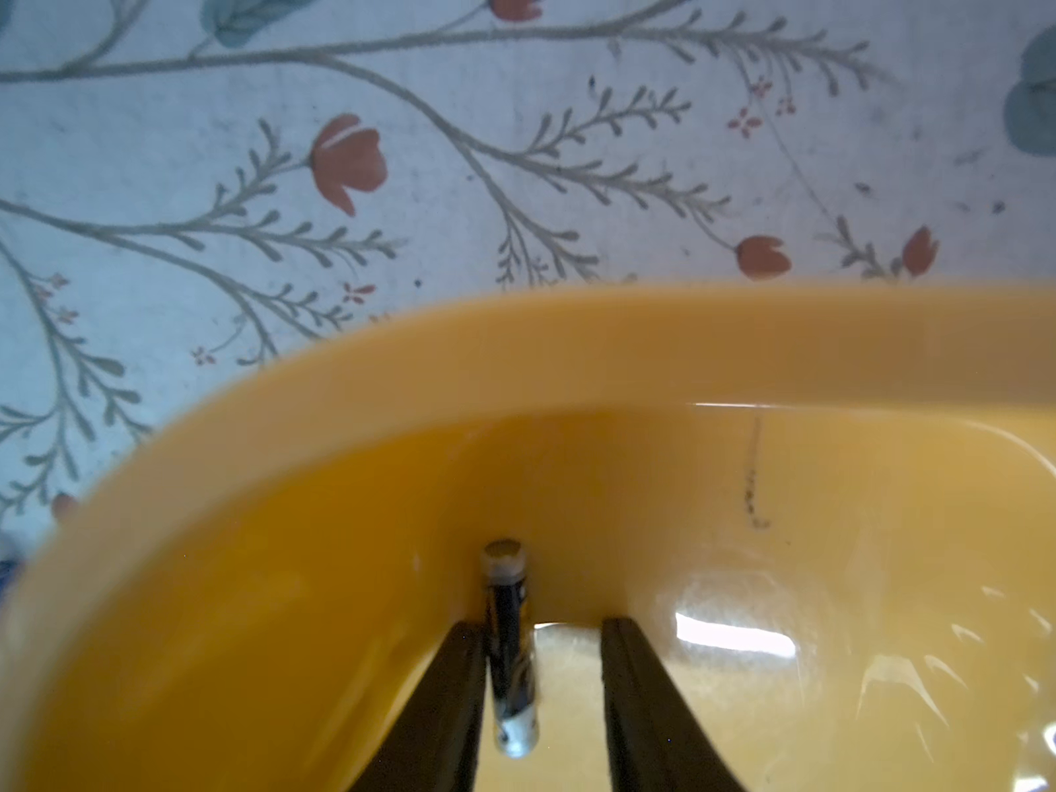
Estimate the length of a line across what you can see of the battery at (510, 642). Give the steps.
Actual size: about 4.6 cm
Opposite edges: (504, 539), (517, 757)
Size in the image = sqrt((517 - 504)^2 + (757 - 539)^2) = 218 px
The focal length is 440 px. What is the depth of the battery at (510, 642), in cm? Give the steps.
Depth = focal length * actual size / size in the image = 440 * 4.6 / 218 = 9.3 cm
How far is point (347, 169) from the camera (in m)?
0.082
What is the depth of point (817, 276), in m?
0.078
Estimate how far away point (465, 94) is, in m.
0.078
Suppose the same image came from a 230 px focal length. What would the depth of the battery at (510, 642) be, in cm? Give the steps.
Depth = focal length * actual size / size in the image = 230 * 4.6 / 218 = 4.9 cm
